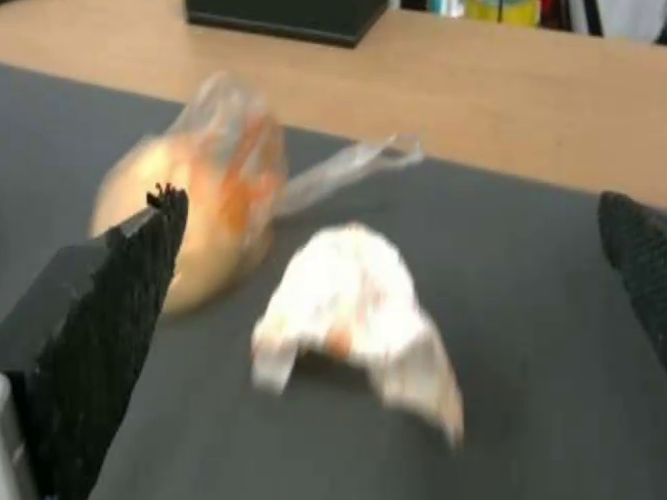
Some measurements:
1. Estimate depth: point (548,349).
0.228 metres.
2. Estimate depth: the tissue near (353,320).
0.200 metres.
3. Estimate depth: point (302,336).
0.200 metres.
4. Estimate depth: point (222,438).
0.202 metres.
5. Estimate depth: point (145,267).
0.101 metres.
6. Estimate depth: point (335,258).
0.215 metres.
